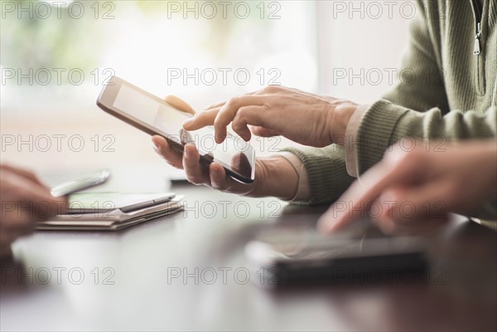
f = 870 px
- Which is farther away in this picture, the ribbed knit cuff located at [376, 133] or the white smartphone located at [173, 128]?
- the white smartphone
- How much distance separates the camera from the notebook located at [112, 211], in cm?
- ~73.8 centimeters
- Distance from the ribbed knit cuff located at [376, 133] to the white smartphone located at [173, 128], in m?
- ~0.208 meters
